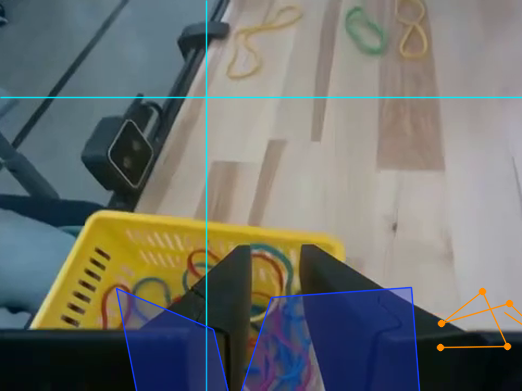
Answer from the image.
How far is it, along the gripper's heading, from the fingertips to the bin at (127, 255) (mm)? 110 millimeters
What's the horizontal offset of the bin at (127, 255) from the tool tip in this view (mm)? 87 millimeters to the left
